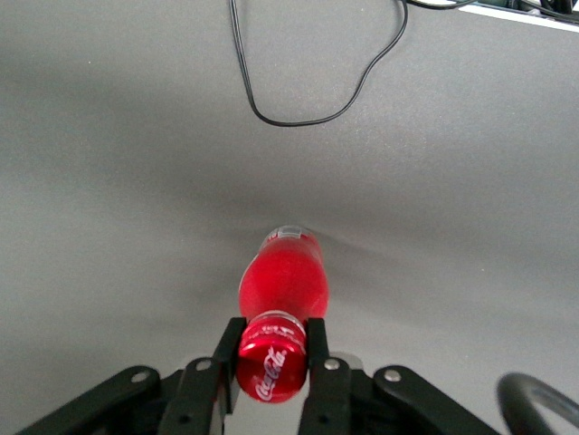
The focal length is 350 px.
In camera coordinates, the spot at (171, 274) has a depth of 12 in.
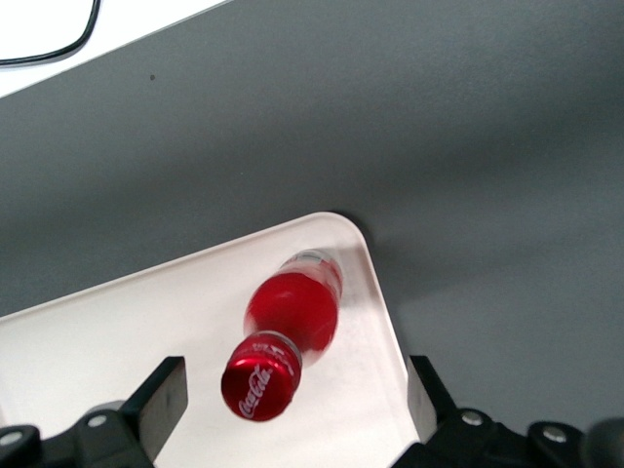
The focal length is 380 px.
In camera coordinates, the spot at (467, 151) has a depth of 12 in.
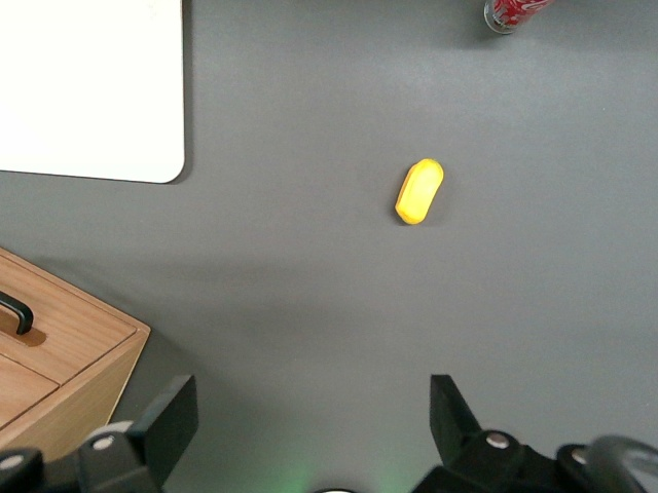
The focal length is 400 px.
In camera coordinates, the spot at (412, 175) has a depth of 19 in.
